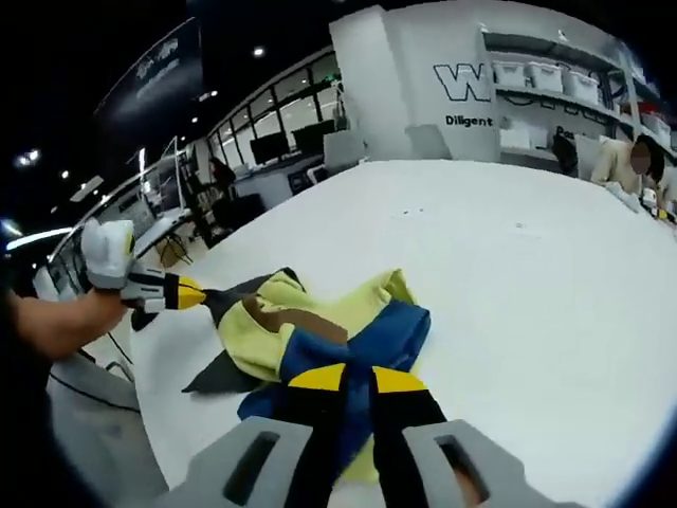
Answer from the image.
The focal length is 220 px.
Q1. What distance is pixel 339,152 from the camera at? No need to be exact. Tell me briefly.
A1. The distance between the lens and pixel 339,152 is 2.1 metres.

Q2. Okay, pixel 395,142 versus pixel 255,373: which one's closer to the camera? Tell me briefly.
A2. Depth-wise, of pixel 395,142 and pixel 255,373, the nearer is pixel 255,373.

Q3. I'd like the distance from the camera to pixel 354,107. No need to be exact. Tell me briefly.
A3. The image puts pixel 354,107 at a depth of 2.1 metres.

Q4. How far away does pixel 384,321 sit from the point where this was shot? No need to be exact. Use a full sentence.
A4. From where the picture was taken, pixel 384,321 is about 0.2 metres away.

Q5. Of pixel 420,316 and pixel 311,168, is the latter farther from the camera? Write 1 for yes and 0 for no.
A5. 1

